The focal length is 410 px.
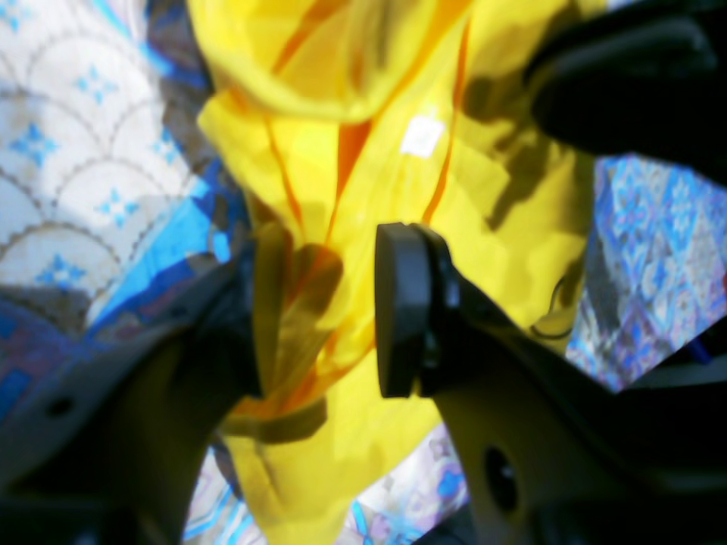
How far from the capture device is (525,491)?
6.8 centimetres

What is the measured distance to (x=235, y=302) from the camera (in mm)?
89

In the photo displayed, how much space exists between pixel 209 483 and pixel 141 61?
0.157 metres

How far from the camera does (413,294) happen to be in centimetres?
8.7

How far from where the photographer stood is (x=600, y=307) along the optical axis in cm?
34.6

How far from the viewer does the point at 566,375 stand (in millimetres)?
68

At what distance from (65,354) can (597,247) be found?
0.356 m

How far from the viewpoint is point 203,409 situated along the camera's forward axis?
86mm

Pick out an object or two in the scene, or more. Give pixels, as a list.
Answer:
- small white tag (421,137)

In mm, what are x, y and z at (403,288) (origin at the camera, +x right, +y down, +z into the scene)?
(8, 3, 87)

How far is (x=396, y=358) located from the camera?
9.1cm

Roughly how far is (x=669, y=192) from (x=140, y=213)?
19.49 inches

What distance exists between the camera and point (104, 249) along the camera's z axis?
0.134 metres

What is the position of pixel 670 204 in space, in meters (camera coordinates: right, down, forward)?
(0.315, -0.069, 0.436)

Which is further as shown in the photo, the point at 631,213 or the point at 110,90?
the point at 631,213

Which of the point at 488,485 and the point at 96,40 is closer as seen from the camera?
the point at 488,485

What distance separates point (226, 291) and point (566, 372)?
69mm

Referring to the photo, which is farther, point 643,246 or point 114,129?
point 643,246
